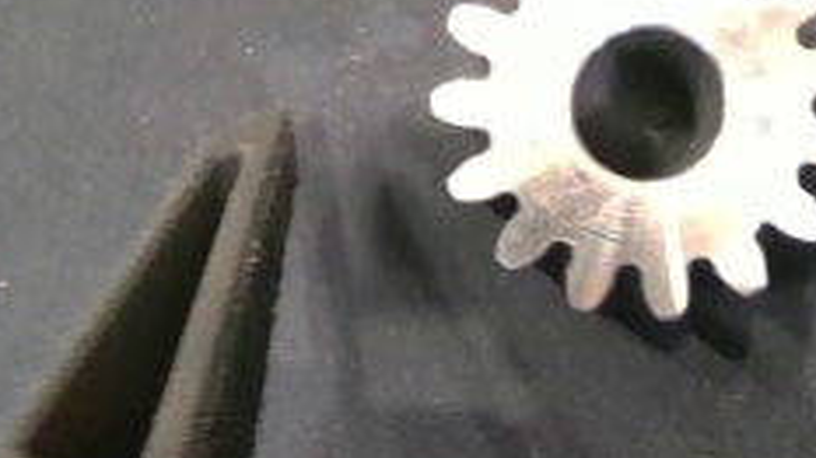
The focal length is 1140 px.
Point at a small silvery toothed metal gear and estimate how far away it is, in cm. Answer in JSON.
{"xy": [639, 106], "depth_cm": 13.3}
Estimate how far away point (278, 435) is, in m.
0.142
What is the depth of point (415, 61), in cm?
13.9
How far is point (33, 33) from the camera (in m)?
0.141
